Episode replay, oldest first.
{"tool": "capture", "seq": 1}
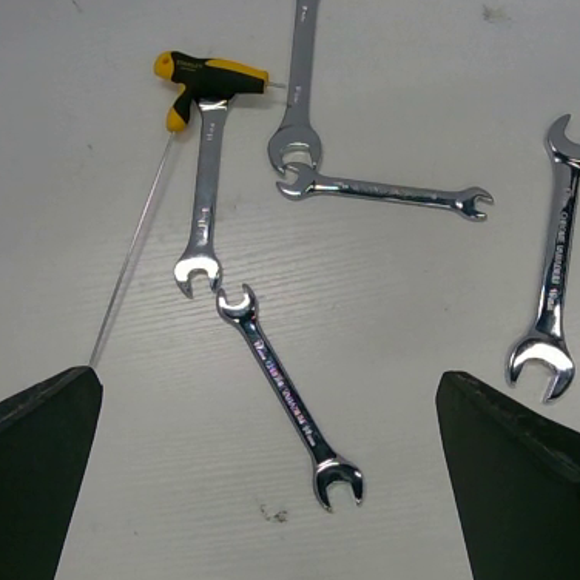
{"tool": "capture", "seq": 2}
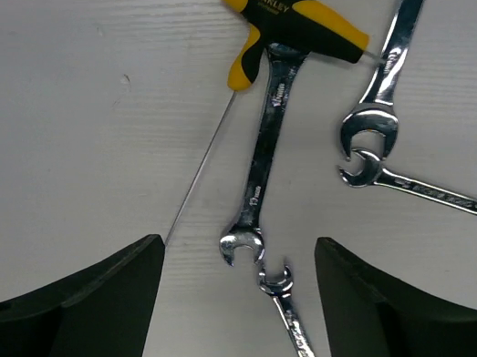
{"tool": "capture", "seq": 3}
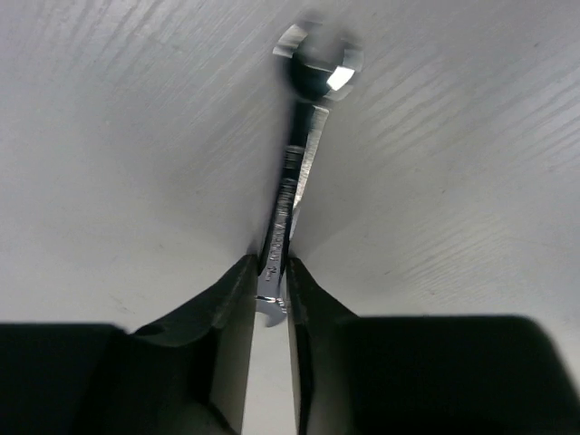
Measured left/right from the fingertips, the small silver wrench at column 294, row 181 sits 8mm right.
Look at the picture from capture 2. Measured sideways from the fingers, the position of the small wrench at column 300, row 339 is 41mm right.
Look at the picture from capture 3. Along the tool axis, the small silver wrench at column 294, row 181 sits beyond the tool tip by 5mm.
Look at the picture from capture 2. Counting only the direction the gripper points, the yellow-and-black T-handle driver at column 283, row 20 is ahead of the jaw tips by 96mm.
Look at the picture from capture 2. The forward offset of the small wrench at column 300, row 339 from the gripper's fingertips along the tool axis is 5mm.
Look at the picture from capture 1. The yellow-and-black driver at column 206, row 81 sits 295mm from the gripper's fingertips.
